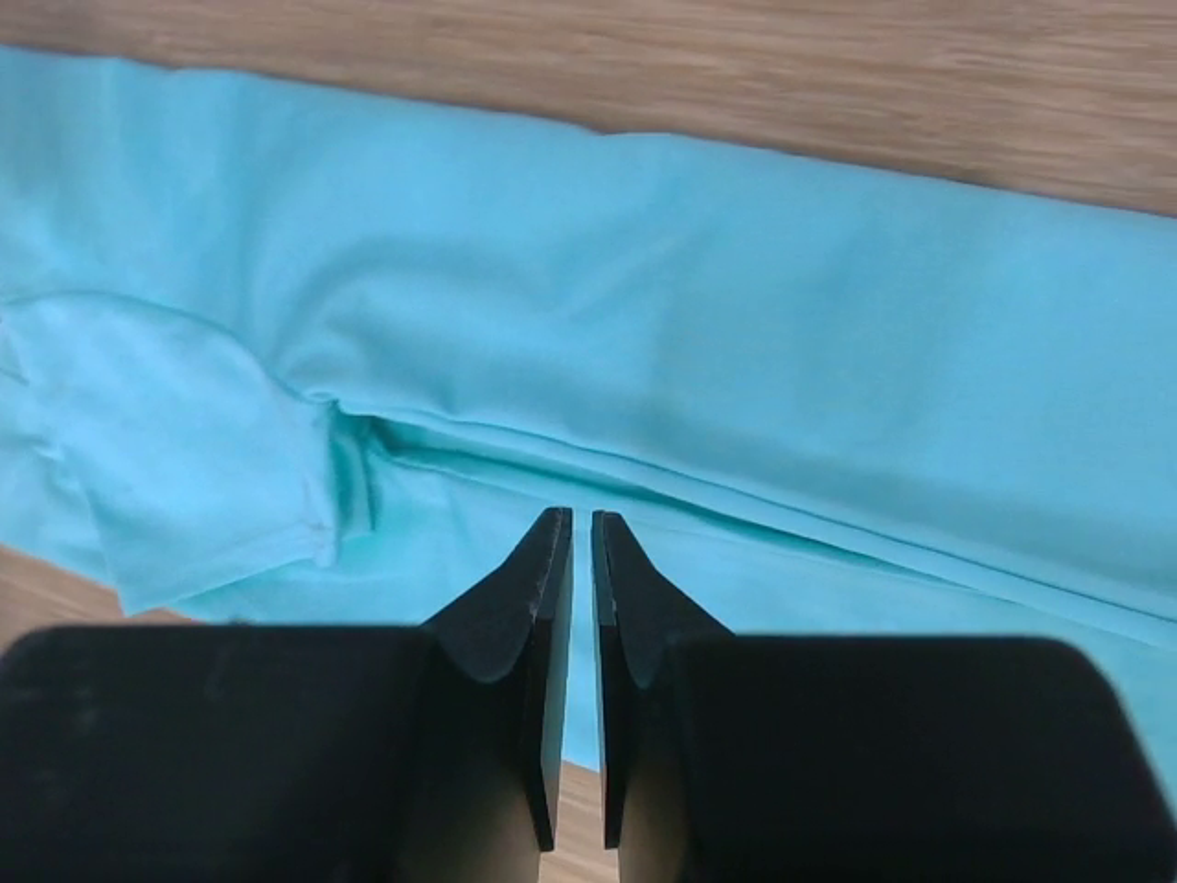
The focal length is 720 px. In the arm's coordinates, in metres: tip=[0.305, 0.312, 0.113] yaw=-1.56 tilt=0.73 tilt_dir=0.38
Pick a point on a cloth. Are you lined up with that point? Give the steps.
Cloth: at (324, 332)
Where the gripper would land, going straight down: (672, 441)
Error right in the image: about -0.132 m
Error up in the image: about 0.033 m
Image right, in the arm's axes = (cos(yaw), sin(yaw)) = (cos(-1.56), sin(-1.56)) = (0.011, -1.000)
Image up, in the arm's axes = (-sin(yaw), cos(yaw)) = (1.000, 0.011)
Move = error right * image right + error up * image up = -0.132 * (0.011, -1.000) + 0.033 * (1.000, 0.011) = (0.032, 0.132) m
New position = tip + move = (0.305, 0.312) + (0.032, 0.132) = (0.337, 0.444) m
Length of the move = sqrt(0.032^2 + 0.132^2) = 0.136 m
Lined up (within 0.02 m)? 0.136 >= 0.02, so no
